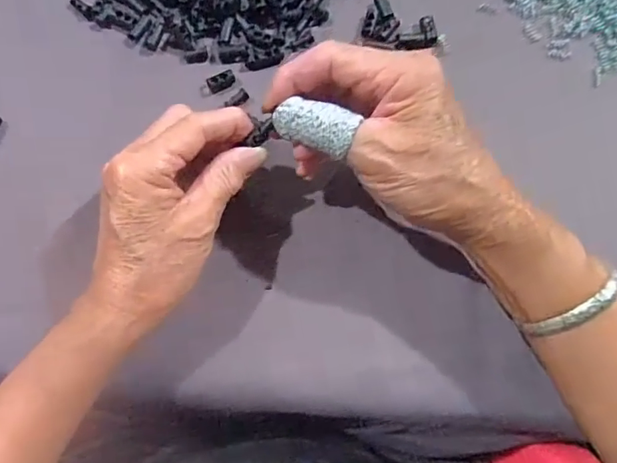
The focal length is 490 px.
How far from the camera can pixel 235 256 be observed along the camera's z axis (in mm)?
298

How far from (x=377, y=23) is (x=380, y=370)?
9.06 inches

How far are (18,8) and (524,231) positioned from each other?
0.605 metres

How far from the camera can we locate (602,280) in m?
0.266

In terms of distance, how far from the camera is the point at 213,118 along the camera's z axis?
0.820ft

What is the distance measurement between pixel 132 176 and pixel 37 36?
48.7 cm

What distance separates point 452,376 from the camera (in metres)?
0.312

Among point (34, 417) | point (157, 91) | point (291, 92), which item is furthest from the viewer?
point (157, 91)

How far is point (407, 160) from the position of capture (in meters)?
0.243

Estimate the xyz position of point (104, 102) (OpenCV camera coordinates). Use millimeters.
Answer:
(-283, -178, 640)

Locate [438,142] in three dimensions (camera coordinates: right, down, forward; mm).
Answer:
(58, -41, 242)

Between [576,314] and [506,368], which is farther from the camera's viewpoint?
[506,368]

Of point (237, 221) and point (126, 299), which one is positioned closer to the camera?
point (126, 299)

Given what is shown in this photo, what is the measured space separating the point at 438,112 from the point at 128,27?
0.697 ft

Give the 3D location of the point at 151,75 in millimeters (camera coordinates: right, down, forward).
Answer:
(-221, -218, 660)

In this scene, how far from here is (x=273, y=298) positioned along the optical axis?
0.995 ft

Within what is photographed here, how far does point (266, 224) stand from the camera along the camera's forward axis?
0.308m

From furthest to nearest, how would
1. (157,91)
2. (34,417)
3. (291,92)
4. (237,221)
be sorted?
1. (157,91)
2. (237,221)
3. (291,92)
4. (34,417)

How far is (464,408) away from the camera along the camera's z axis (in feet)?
1.029

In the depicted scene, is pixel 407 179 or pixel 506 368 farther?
pixel 506 368

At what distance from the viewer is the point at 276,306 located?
0.996 ft

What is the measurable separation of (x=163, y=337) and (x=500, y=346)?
0.201 m

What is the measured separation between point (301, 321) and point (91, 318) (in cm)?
12.9
